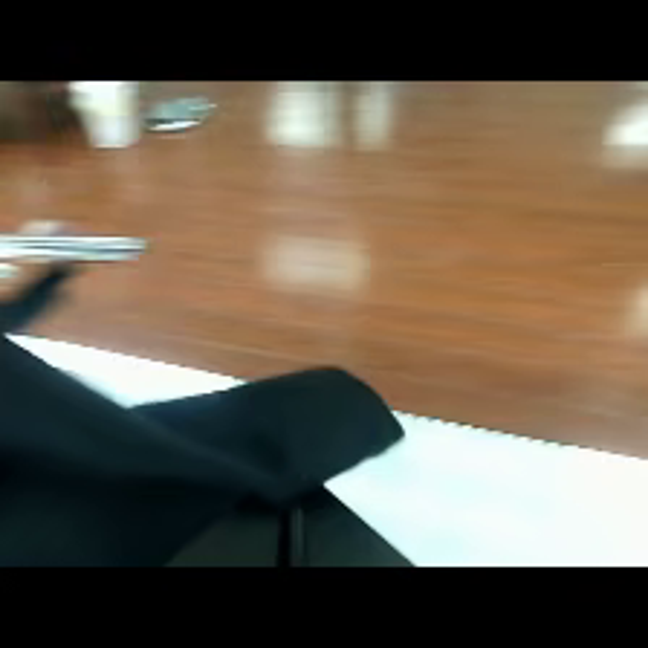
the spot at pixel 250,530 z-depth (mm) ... 148
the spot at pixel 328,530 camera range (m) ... 0.15
